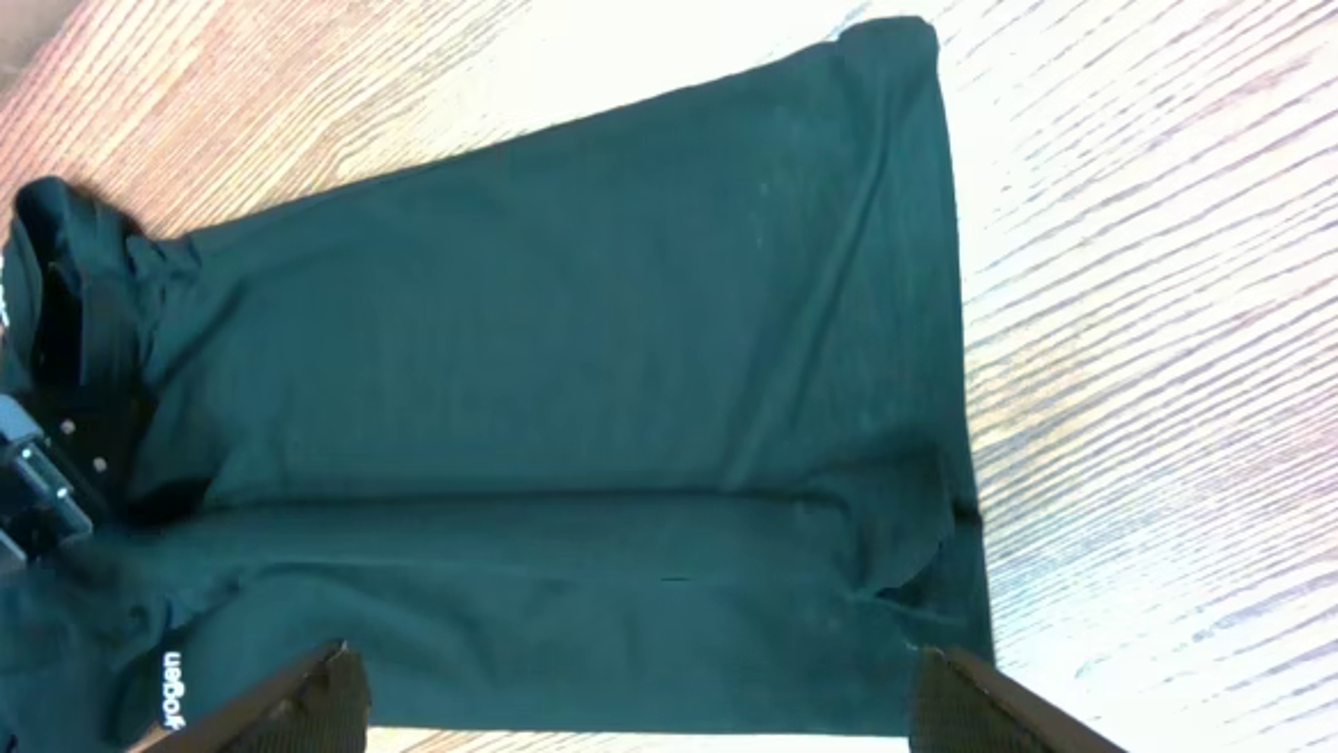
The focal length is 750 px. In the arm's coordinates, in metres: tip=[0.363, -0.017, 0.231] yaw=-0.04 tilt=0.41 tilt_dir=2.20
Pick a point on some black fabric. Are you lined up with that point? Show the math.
Black fabric: pixel (554, 375)
Spot straight below the gripper: (783, 433)
Offset right in the image ≈ -0.107 m
Offset up in the image ≈ 0.023 m
Image right, in the arm's axes = (cos(yaw), sin(yaw)) = (cos(-0.04), sin(-0.04)) = (0.999, -0.040)
Image up, in the arm's axes = (-sin(yaw), cos(yaw)) = (0.040, 0.999)
Move = offset right × image right + offset up × image up = -0.107 × (0.999, -0.040) + 0.023 × (0.040, 0.999) = (-0.106, 0.027) m
New position = tip + move = (0.363, -0.017) + (-0.106, 0.027) = (0.257, 0.010) m
Distance to move = √((-0.106)² + 0.027²) = 0.109 m
Lined up (within 0.02 m)? 0.109 ≥ 0.02, so no
